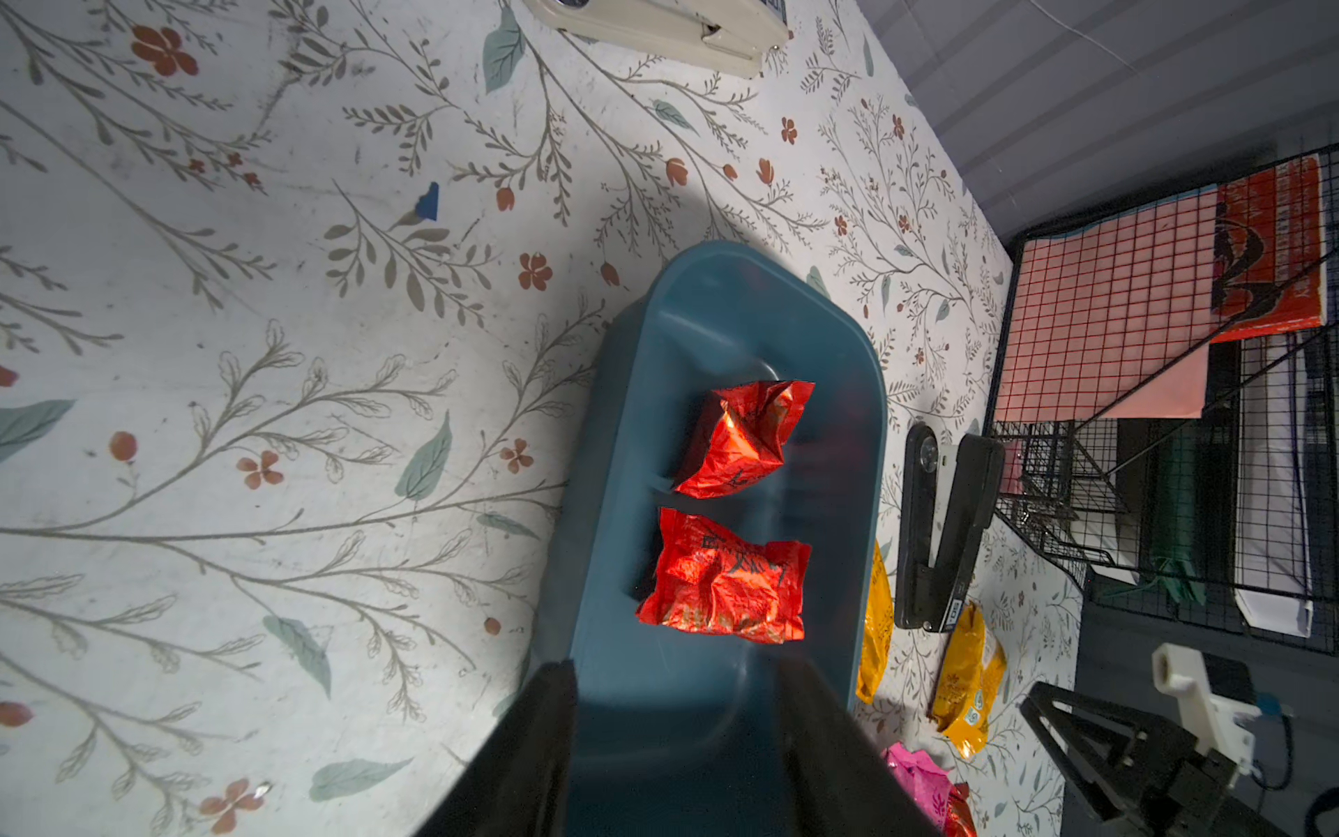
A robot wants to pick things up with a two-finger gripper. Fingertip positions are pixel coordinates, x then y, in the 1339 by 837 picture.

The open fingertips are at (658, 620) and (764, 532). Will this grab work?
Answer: No

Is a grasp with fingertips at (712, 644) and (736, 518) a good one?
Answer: Yes

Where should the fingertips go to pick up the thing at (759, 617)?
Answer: [[706, 651], [731, 507]]

